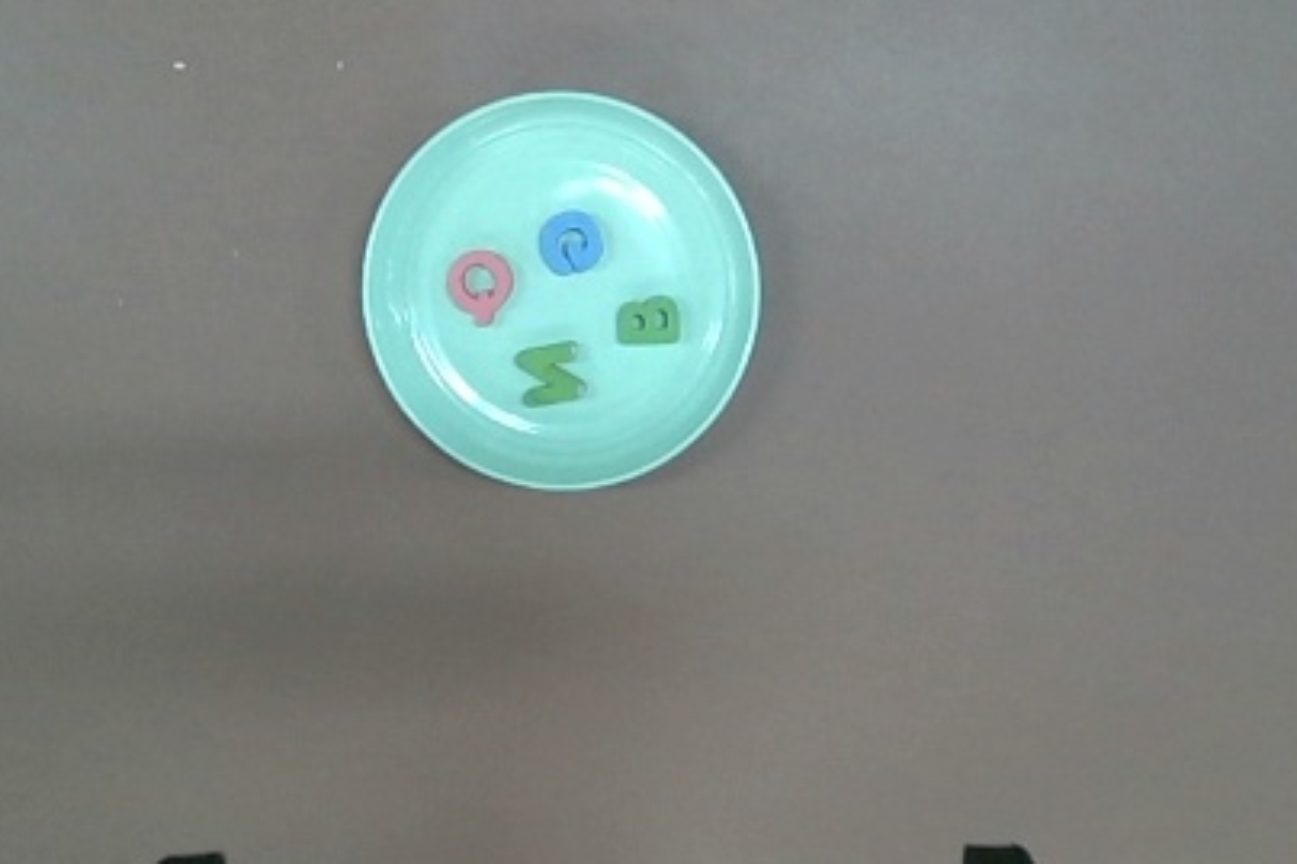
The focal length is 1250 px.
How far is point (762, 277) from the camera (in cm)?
64.3
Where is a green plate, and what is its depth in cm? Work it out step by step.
Position in the image: (560, 255)
Opposite edges: (364, 292), (759, 292)
Span in the image = 759 - 364 = 395 px
Physical span ≈ 19.8 cm
Distance = focal length · physical span / span in the image = 1250 · 19.8 / 395 = 62.7 cm
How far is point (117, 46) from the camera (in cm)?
62.5
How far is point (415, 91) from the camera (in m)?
0.63
